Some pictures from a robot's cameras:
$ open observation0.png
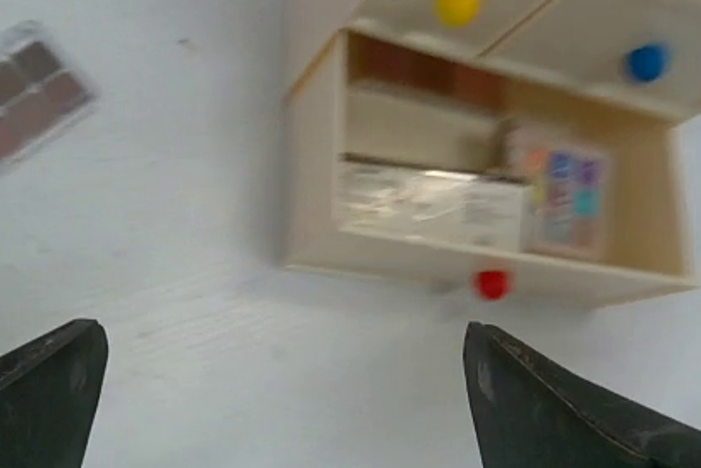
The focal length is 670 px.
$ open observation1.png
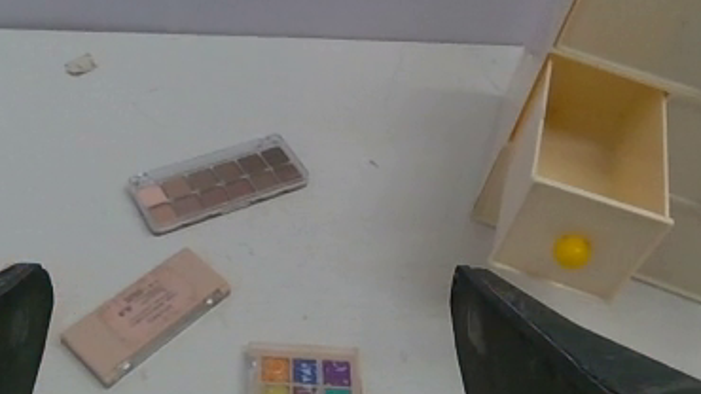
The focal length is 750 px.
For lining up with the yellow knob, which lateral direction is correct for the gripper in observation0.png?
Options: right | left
right
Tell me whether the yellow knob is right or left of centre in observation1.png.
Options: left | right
right
